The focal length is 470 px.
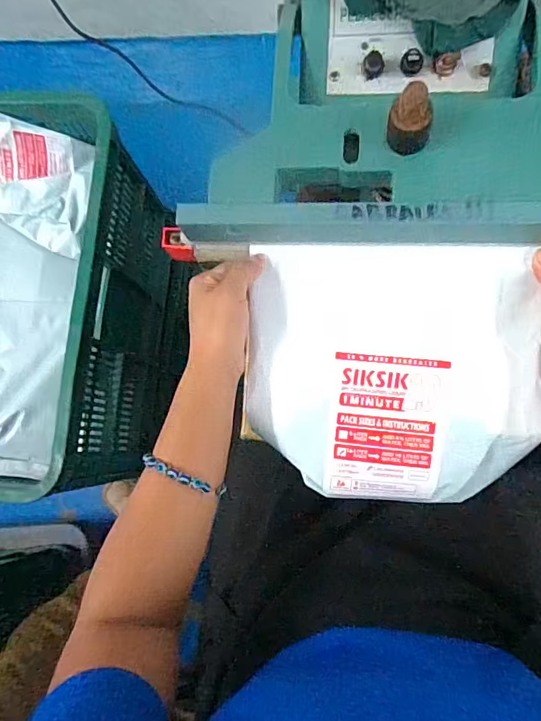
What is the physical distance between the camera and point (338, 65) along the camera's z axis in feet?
1.337

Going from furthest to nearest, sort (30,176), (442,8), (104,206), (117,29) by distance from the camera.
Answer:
(117,29)
(30,176)
(104,206)
(442,8)

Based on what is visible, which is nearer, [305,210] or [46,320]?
[305,210]

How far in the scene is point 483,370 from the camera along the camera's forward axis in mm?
381

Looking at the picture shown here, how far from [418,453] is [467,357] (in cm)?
9.0

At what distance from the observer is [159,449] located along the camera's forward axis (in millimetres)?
359

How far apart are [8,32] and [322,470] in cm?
148.7

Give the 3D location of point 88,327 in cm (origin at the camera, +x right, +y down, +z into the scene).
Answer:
(-22.3, -3.8, 58.1)

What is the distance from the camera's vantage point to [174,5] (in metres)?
1.155

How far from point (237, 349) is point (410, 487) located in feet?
0.621

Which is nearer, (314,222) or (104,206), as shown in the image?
(314,222)

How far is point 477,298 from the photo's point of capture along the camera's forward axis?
393mm

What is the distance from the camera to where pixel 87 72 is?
120.2 cm

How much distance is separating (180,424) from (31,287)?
0.444 meters

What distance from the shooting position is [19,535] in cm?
98.8

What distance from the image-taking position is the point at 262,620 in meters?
0.404

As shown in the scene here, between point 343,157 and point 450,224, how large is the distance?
3.88 inches

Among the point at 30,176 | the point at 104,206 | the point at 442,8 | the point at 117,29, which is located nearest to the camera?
the point at 442,8

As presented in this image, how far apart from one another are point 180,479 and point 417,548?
0.243 metres

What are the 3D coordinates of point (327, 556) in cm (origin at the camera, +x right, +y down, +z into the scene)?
(5.5, 19.0, 43.5)

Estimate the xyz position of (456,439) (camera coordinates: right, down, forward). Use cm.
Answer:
(15.6, 6.7, 38.2)

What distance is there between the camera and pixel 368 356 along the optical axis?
0.396 m
